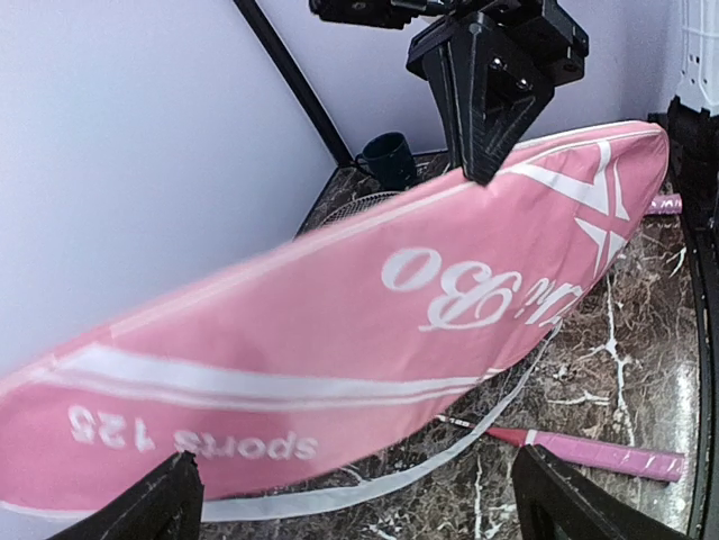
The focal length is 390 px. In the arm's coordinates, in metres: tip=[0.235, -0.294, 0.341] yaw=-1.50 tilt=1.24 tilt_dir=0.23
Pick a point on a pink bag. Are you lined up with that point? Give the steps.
Pink bag: pixel (296, 362)
Where the gripper would land, going straight down: (502, 536)
Gap right in the picture ≈ -0.046 m
Gap up in the picture ≈ 0.065 m
Picture right, in the arm's axes = (cos(yaw), sin(yaw)) = (cos(-1.50), sin(-1.50)) = (0.071, -0.997)
Picture up, in the arm's axes = (-sin(yaw), cos(yaw)) = (0.997, 0.071)
Move = gap right * picture right + gap up * picture up = -0.046 * (0.071, -0.997) + 0.065 * (0.997, 0.071) = (0.062, 0.050) m
New position = tip + move = (0.235, -0.294) + (0.062, 0.050) = (0.297, -0.244) m
Length of the move = sqrt(0.062^2 + 0.050^2) = 0.080 m
Lined up (within 0.02 m)? 0.080 >= 0.02, so no
